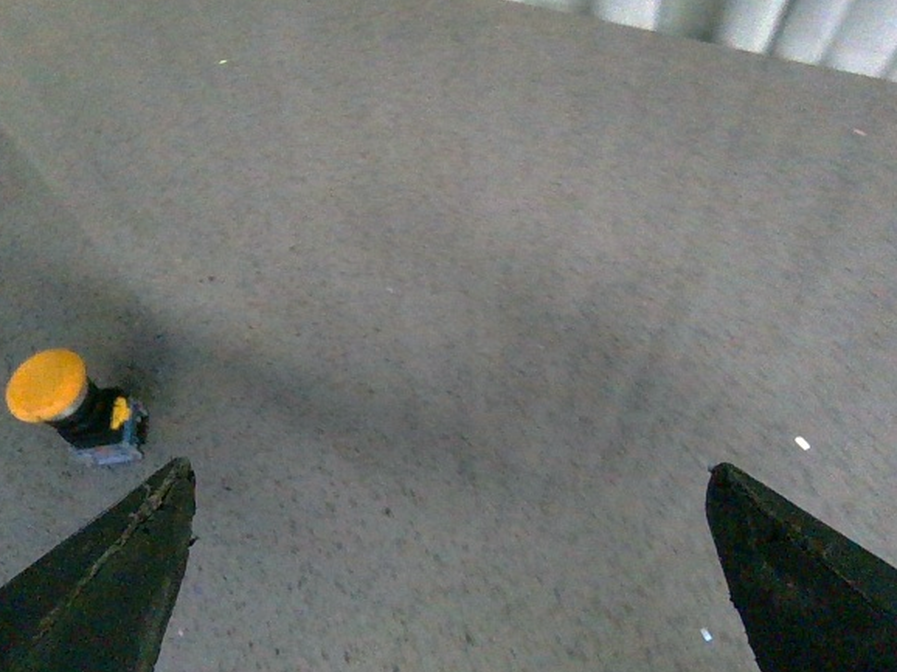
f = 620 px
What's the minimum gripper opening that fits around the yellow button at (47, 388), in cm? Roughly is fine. 4
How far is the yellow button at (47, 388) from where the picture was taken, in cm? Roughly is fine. 29
